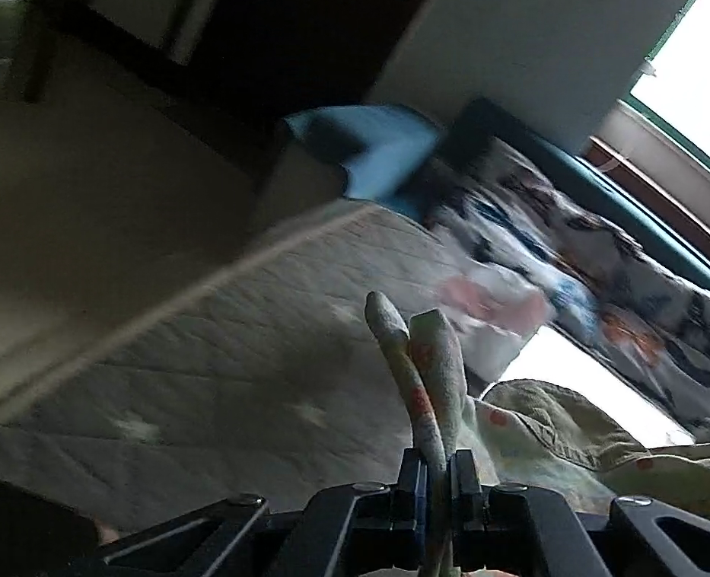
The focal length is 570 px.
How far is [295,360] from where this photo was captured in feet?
1.219

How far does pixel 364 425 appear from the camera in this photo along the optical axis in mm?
354

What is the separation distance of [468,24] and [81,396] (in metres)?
1.914

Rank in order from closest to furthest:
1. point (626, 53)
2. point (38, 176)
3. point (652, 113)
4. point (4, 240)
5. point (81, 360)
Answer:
point (81, 360) < point (4, 240) < point (38, 176) < point (626, 53) < point (652, 113)

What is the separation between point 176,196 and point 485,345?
1498mm

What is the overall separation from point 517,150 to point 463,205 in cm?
30.8

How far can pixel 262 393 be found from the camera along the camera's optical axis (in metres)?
0.334

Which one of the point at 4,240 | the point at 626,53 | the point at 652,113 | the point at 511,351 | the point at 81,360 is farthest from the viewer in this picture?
the point at 652,113

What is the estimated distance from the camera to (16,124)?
1607 mm

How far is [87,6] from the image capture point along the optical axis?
7.874ft

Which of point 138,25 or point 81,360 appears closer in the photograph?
point 81,360

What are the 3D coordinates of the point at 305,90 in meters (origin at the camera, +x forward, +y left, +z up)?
(2.286, 0.224, 0.826)

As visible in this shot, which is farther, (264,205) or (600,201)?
(600,201)

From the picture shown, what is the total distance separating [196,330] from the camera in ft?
1.146

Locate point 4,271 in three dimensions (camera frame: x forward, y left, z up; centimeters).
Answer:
(115.8, 83.5, 5.4)

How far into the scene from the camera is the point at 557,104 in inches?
70.78

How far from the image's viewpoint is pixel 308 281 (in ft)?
1.494

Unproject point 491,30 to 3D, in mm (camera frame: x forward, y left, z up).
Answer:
(1798, -448, 907)

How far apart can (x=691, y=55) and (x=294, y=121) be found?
197.3 cm

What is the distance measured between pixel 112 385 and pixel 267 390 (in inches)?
3.78

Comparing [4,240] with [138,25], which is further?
[138,25]

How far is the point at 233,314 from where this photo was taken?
37.9 cm

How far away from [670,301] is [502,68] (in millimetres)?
971
